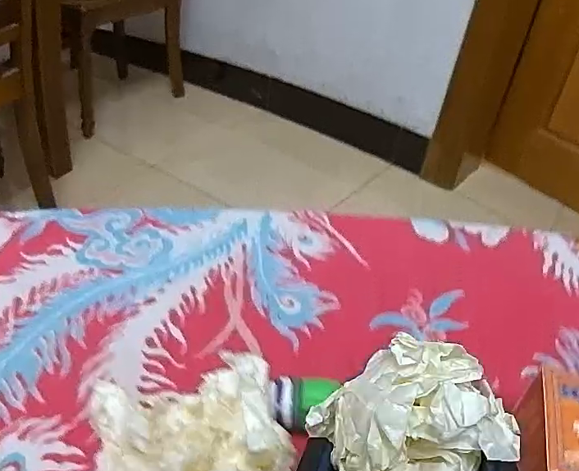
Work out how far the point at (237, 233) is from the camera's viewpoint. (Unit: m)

0.28 m.

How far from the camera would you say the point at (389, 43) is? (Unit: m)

I'd say 1.33 m.

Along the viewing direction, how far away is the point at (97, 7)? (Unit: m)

Roughly 1.29 m from the viewpoint.

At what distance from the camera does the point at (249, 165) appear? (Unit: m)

1.43 m from the camera.

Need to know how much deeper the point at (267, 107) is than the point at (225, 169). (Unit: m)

0.28 m, approximately.

